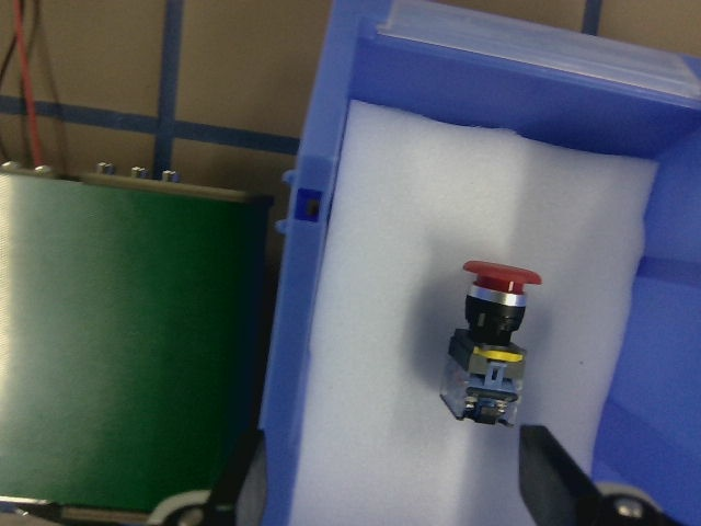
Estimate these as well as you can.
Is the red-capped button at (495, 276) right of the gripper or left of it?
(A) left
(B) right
B
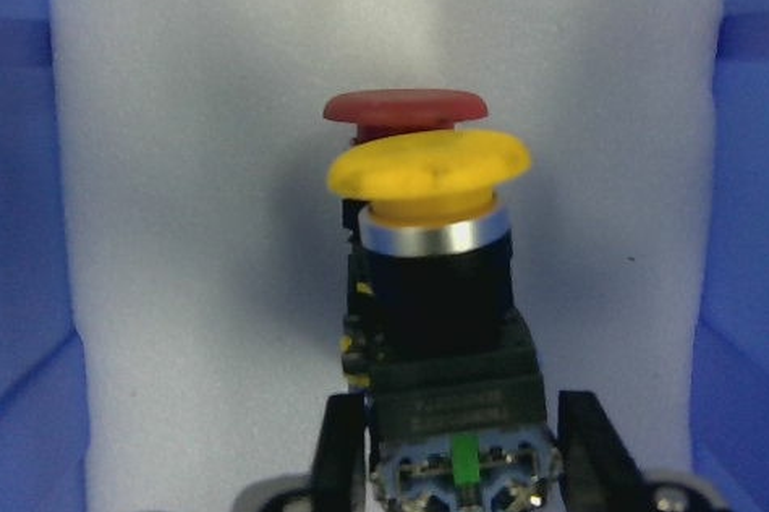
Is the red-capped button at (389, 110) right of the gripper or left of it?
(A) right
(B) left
B
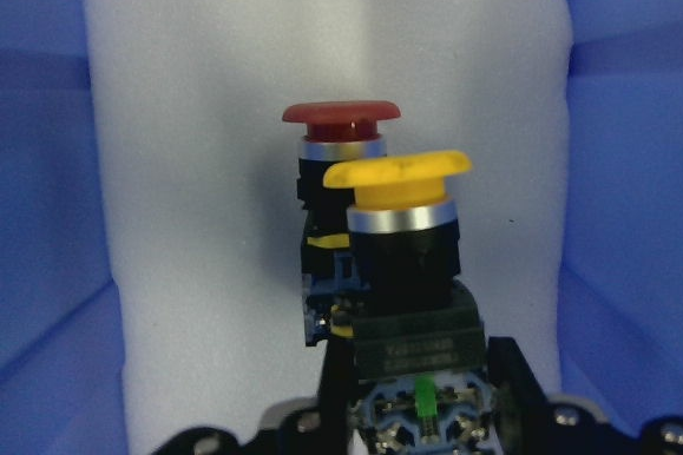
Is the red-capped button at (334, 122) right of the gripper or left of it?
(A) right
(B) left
B
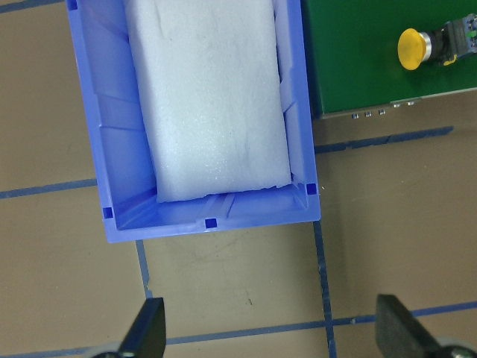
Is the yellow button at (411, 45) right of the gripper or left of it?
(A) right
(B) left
A
